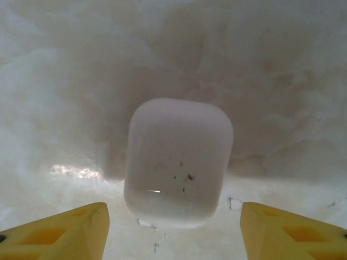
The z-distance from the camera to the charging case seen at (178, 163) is 9 centimeters.
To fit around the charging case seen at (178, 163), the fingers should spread 4 centimeters.
